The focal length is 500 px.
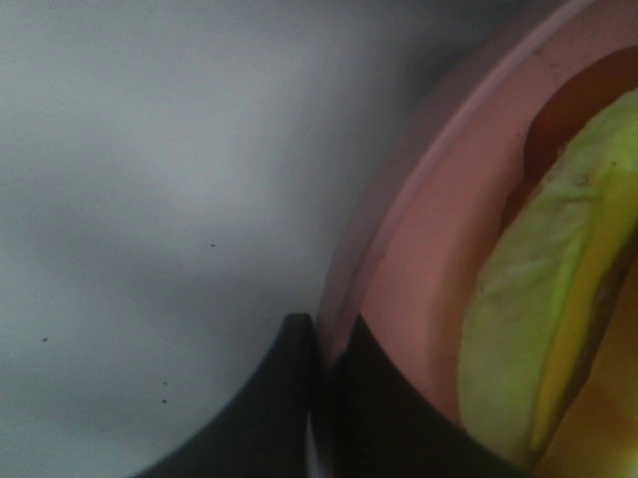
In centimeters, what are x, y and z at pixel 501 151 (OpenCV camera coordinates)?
(4.0, -1.5, 11.0)

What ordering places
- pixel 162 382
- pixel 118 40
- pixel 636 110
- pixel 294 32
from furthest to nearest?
1. pixel 162 382
2. pixel 294 32
3. pixel 118 40
4. pixel 636 110

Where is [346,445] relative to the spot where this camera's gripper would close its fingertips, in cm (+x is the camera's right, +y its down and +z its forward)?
(0.5, 0.8, -3.3)

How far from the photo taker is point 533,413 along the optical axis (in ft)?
0.380

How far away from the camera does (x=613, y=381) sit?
108 millimetres

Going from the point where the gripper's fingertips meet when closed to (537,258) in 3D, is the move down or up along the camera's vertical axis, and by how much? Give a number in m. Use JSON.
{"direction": "up", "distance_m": 0.023}

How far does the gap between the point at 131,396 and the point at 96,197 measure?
8.9 centimetres

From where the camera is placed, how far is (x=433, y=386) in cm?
12.9

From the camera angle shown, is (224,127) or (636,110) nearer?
(636,110)

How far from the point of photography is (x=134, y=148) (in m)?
0.184

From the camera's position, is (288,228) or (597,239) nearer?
(597,239)

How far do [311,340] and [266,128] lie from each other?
0.389 feet

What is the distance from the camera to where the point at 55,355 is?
7.71 inches

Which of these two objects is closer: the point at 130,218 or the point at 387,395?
the point at 387,395

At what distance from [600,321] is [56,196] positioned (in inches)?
6.79

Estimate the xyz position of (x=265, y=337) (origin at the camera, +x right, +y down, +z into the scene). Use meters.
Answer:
(-0.025, 0.055, 0.233)

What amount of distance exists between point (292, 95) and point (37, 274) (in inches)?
4.64

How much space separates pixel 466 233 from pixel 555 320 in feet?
0.087

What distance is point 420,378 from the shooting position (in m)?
0.128

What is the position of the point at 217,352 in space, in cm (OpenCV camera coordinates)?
(-4.6, 6.0, 22.5)

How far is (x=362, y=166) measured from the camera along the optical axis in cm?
22.7

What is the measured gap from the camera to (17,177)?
17.2 centimetres

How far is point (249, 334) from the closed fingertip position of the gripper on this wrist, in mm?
115

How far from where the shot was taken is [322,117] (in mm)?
211

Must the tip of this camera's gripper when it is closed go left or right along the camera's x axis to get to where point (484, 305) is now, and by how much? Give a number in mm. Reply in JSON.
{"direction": "right", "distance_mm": 39}

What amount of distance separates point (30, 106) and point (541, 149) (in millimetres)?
157

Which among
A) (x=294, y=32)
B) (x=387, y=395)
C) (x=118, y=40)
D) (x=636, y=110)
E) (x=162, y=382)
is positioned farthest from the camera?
(x=162, y=382)
